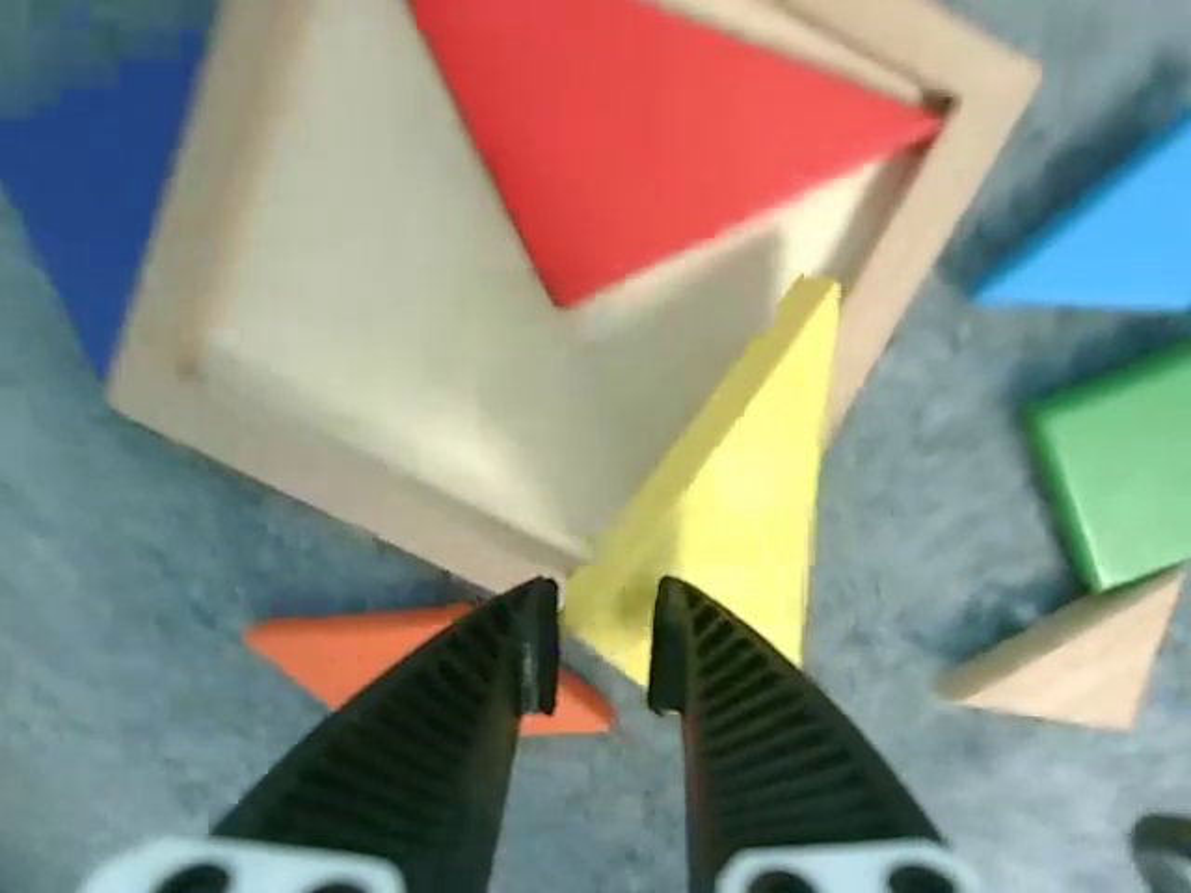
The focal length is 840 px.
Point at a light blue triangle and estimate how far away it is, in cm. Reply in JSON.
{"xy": [1108, 242], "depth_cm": 13.4}
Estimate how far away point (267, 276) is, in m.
0.15
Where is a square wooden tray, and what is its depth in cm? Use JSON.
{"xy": [373, 319], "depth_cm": 15.4}
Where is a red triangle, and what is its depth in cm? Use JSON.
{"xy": [631, 131], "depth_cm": 13.6}
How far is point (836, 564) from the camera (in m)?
0.16
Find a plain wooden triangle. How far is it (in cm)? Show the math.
Location: (1078, 661)
Edge pixels: (1053, 614), (1088, 726)
Apparent size = √((1088 − 1053)² + (726 − 614)²) = 117 px
Actual size ≈ 2.1 cm
Distance from the camera = focal length × actual size ÷ apparent size = 840 × 2.1 ÷ 117 = 15.1 cm
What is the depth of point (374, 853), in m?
0.08
